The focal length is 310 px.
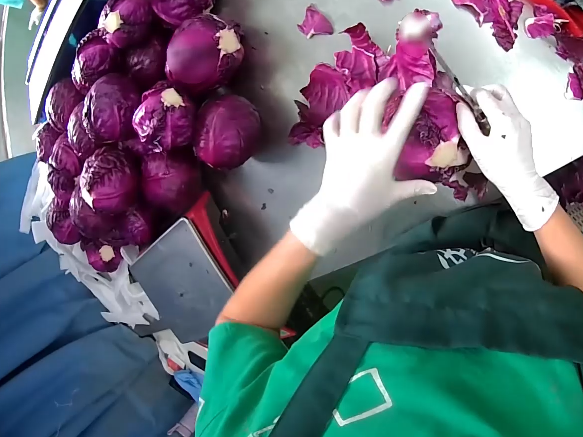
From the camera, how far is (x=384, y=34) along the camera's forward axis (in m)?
0.36

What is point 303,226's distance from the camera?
0.30 m

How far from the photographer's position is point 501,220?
1.140ft

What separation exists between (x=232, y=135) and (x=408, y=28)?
286mm

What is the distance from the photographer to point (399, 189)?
11.78 inches

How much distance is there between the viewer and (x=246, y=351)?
274 millimetres

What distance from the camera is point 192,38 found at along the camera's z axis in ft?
1.20

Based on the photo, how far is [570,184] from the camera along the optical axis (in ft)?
1.96

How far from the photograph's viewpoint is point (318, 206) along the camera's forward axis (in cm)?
30.0

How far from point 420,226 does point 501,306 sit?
234mm

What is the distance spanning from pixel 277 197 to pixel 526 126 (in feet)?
1.28

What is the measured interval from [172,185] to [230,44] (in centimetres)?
23.3

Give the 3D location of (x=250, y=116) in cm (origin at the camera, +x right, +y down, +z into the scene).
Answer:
(-6.5, -14.6, 43.2)

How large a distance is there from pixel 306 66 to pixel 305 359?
392 mm

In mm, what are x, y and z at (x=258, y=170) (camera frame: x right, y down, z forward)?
(-58, -81, 522)

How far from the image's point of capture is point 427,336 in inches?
7.41

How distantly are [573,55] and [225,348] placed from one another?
563 mm

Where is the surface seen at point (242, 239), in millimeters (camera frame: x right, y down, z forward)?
(-95, 41, 581)
